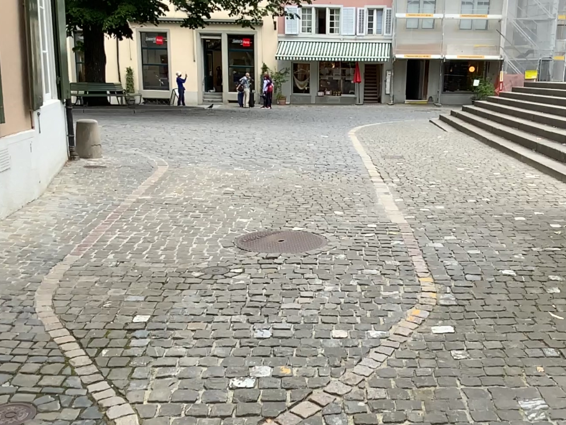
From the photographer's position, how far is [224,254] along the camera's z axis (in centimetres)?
499

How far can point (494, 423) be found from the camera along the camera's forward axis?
2640 mm

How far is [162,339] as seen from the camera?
3.56 metres

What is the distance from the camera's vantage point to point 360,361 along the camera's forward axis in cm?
328

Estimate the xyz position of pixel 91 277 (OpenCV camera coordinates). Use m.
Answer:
(-1.22, 0.42, 4.51)

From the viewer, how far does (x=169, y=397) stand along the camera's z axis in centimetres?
295

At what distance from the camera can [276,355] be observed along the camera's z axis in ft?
11.1

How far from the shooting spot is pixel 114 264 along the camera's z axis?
4.75 meters

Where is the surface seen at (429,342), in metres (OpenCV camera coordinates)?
(0.75, 0.67, 3.48)

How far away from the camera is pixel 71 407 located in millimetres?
2861

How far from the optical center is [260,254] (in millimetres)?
4994

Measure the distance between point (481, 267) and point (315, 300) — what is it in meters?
1.31

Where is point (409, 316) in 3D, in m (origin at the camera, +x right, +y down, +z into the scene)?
(0.71, 0.59, 3.84)
